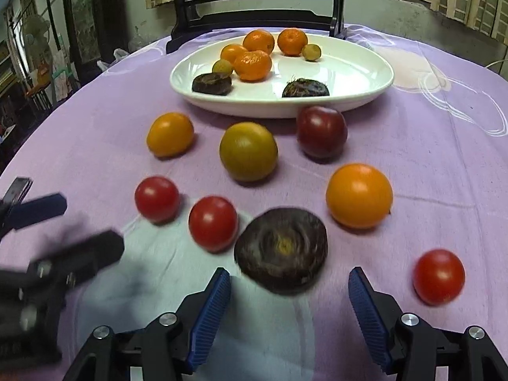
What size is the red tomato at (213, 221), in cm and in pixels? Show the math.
Actual size ≈ 3.2 cm
Edges: (213, 195), (213, 253)
Size in pixels = 253 - 195 = 58 px
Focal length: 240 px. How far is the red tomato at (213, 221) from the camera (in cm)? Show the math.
Distance = focal length × actual size / size in pixels = 240 × 3.2 / 58 = 13.2 cm
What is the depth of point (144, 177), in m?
0.169
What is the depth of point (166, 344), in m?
0.061
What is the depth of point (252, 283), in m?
0.124
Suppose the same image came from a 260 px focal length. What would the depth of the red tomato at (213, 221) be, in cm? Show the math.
Distance = focal length × actual size / size in pixels = 260 × 3.2 / 58 = 14.3 cm
